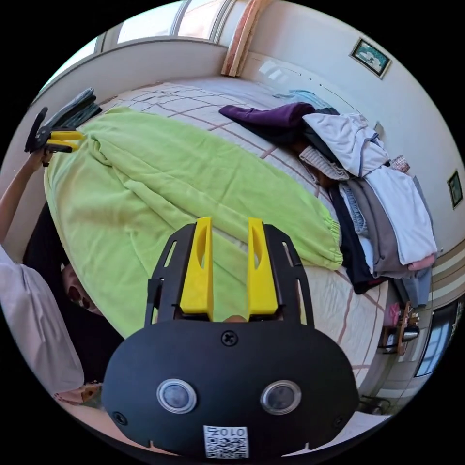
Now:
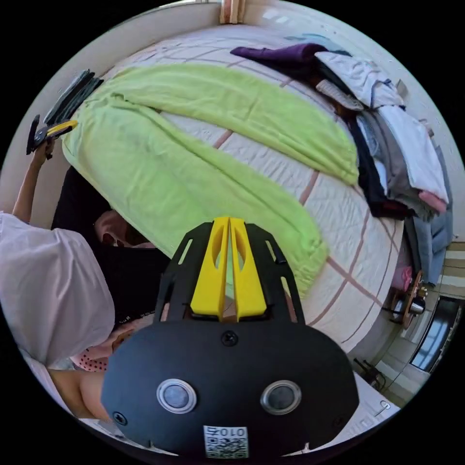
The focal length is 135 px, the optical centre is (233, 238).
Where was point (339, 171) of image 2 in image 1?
[321, 261]
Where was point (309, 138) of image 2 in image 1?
[293, 228]
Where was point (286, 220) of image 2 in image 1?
hidden
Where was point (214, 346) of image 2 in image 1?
on the gripper
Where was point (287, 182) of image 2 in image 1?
hidden
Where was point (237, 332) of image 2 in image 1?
on the gripper
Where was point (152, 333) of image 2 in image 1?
on the gripper
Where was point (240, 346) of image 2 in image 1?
on the gripper
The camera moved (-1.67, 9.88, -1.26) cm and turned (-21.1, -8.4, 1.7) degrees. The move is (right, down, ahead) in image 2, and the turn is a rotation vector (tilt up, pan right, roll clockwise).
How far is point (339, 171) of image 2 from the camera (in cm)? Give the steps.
In image 1: (321, 261)
Lens distortion: too large to triangulate
Depth by eye: about 21.3 cm
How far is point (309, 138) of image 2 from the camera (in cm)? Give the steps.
In image 1: (293, 228)
Lens distortion: too large to triangulate
Depth by eye: about 19.9 cm
